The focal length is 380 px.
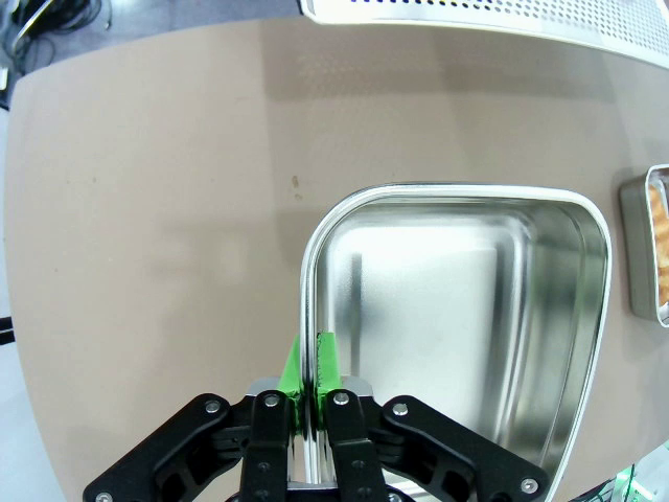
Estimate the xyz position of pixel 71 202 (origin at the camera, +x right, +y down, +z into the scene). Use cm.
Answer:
(-25.1, -5.1, 30.0)

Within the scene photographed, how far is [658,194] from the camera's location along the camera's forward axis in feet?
1.10

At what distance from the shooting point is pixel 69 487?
0.30m

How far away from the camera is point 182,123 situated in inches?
12.23

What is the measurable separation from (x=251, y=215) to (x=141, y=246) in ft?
0.34

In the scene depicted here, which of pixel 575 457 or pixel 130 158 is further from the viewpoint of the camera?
pixel 575 457

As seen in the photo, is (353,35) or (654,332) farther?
(654,332)

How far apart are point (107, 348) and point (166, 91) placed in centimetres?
24.7

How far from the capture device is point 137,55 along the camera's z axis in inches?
11.95

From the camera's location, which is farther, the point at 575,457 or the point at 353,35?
the point at 575,457

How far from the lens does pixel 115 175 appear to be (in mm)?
305

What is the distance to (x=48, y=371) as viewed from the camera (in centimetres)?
29.8

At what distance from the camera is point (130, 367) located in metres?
0.31

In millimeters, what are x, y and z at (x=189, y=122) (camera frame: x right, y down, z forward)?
(-131, -120, 311)

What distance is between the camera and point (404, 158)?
0.33 meters

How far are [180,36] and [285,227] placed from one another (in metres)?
0.22

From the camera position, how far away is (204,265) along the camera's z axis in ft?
1.03

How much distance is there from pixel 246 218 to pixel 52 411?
0.30 meters

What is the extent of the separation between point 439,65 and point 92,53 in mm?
356

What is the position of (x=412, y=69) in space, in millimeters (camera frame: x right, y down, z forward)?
(75, -179, 329)

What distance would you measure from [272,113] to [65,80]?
23.4 cm
